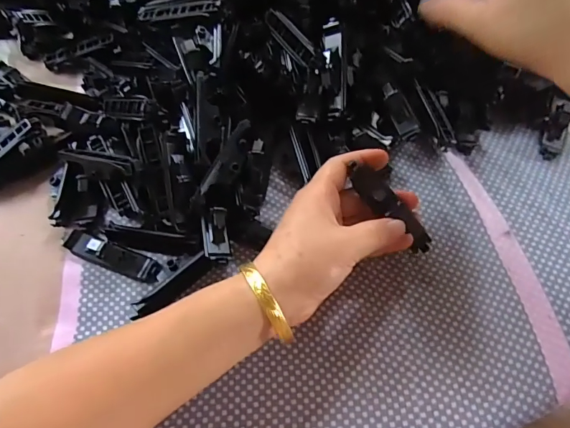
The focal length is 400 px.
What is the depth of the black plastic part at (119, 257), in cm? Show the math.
Edges: (66, 239), (158, 274)
True size ≈ 7.2 cm
Size in the image = √((158 − 66)² + (274 − 239)²) = 98 px
Distance = focal length × true size ÷ size in the image = 400 × 7.2 ÷ 98 = 29.4 cm
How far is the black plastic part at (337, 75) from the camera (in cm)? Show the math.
Edges: (333, 18), (338, 117)
True size ≈ 8.1 cm
Size in the image = √((338 − 333)² + (117 − 18)²) = 99 px
Distance = focal length × true size ÷ size in the image = 400 × 8.1 ÷ 99 = 32.7 cm
